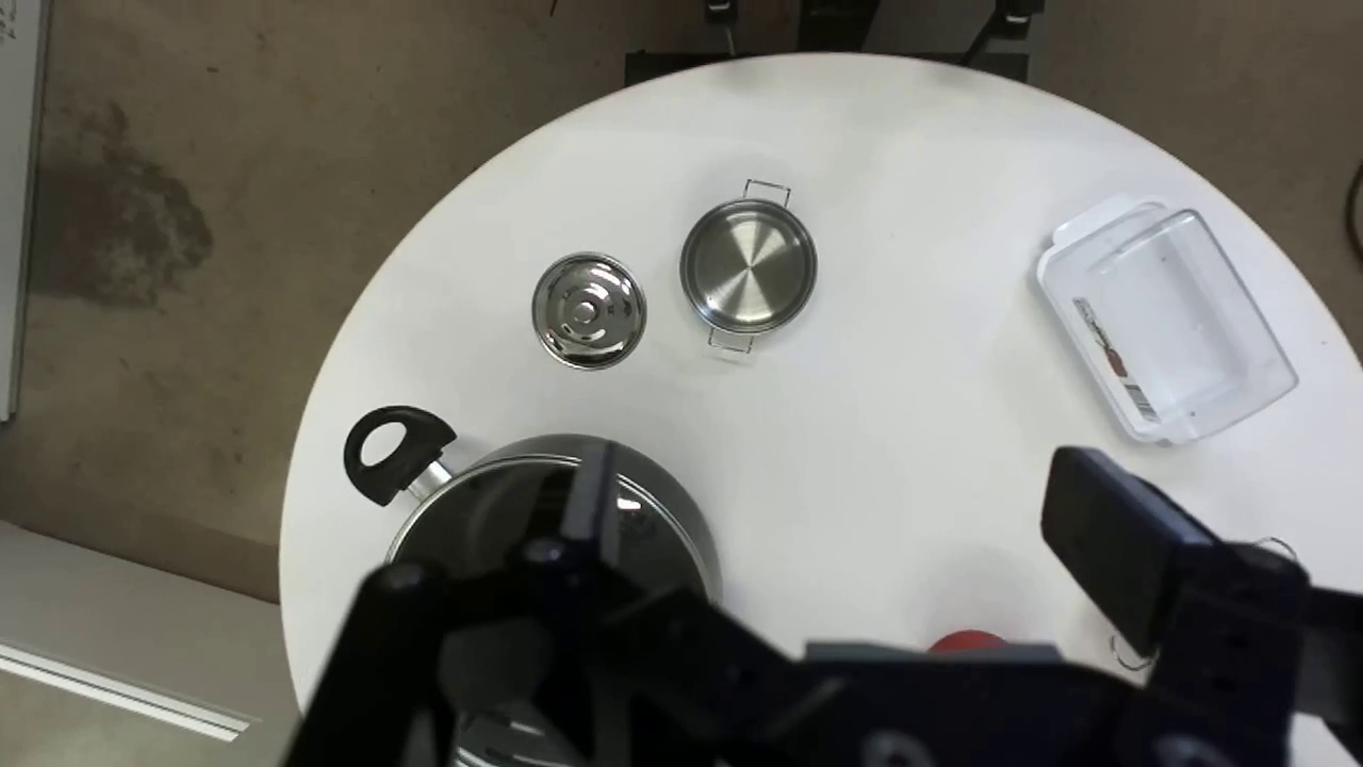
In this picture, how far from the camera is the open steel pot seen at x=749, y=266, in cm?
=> 60.2 cm.
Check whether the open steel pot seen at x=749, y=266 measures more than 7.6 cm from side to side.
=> Yes.
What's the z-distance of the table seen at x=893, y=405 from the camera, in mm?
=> 623 mm.
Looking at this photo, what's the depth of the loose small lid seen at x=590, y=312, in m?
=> 0.639 m.
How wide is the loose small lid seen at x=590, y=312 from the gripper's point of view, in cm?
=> 9.2 cm.
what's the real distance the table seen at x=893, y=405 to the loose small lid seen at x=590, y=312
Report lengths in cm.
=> 25.6 cm.
